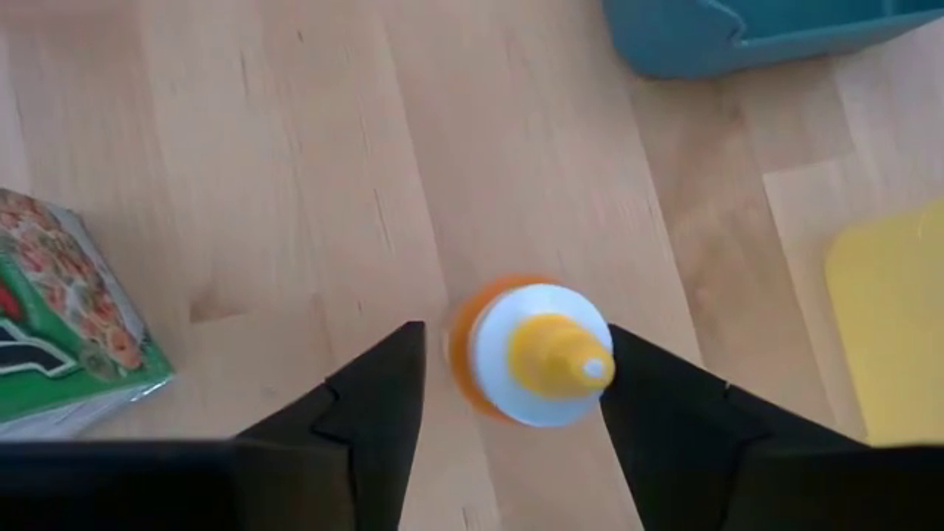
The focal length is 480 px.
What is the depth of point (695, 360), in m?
0.191
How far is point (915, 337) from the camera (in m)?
0.172
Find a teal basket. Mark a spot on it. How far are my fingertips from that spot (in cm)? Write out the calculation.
Where the fingertips would meet: at (516, 345), depth ~ 10.9 cm
Teal basket: at (686, 39), depth ~ 16.2 cm
Ahead = object depth - fingertip depth = 16.2 - 10.9 = 5.3 cm
Right of the fingertips ~ 6.3 cm
Down from the fingertips ~ -9.5 cm
Total distance = sqrt(ahead**2 + right**2 + down**2) = sqrt(5.3**2 + 6.3**2 + (-9.5)**2) = 12.6 cm
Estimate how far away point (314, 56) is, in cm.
19.1
